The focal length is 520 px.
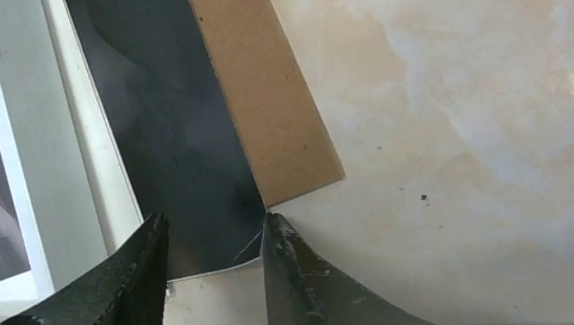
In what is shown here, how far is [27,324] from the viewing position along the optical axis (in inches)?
2.78

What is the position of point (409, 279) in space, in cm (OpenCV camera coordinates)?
(3.0, 2.9, 13.4)

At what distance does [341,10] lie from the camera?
131 millimetres

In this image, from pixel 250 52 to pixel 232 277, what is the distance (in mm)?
71

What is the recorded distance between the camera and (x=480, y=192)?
0.12 m

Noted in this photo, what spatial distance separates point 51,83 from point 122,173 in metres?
0.04

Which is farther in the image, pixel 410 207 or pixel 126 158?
pixel 126 158

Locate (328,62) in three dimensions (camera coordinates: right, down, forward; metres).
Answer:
(0.010, -0.026, 0.135)

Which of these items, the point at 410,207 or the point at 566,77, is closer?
the point at 566,77

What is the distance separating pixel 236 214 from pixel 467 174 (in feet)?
0.22

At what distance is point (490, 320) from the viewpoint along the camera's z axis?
0.13m

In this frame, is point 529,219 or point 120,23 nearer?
point 529,219

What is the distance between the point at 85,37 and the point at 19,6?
2.5cm

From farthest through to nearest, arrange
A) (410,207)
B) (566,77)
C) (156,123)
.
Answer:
(156,123), (410,207), (566,77)

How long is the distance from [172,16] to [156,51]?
0.042 ft

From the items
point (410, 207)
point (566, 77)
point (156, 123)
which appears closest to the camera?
point (566, 77)

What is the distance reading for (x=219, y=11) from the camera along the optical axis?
14.8 centimetres

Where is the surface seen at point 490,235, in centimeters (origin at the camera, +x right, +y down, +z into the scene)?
(4.5, 1.6, 12.3)

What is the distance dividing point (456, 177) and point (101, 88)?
12.2 cm

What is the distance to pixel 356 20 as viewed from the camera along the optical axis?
0.13 m

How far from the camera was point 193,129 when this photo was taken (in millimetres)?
159

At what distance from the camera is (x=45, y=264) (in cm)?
16.3

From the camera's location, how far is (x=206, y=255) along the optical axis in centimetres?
16.6
